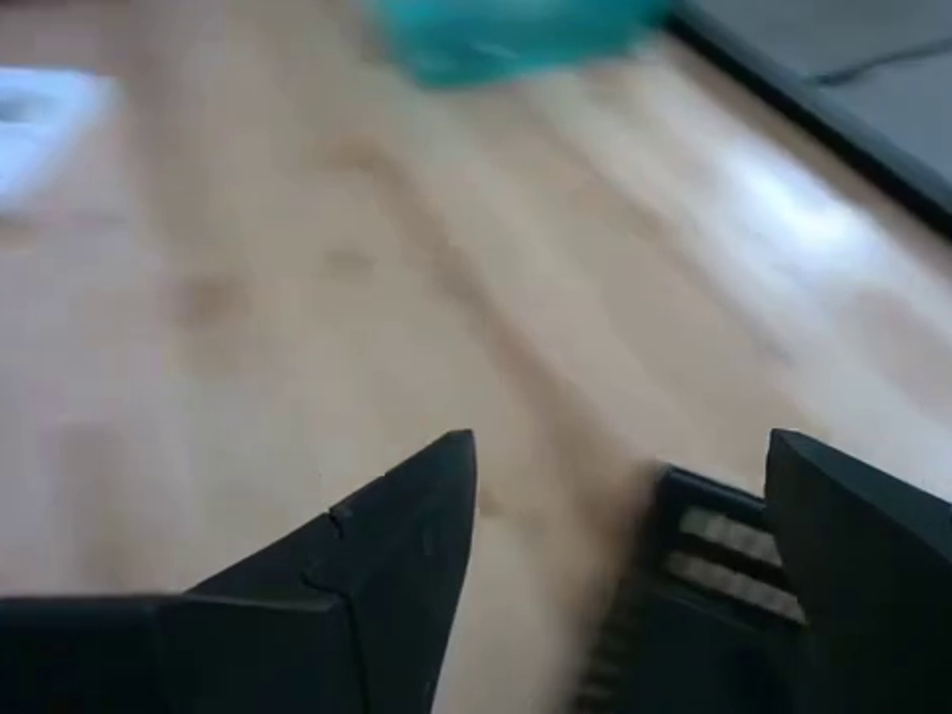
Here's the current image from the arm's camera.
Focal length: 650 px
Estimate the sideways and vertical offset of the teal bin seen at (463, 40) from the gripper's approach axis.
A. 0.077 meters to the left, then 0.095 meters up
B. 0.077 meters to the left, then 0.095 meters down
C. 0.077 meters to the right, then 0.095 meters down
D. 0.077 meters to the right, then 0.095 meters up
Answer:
A. 0.077 meters to the left, then 0.095 meters up
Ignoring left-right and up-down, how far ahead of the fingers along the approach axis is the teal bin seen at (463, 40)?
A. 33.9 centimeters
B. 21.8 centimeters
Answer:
A. 33.9 centimeters
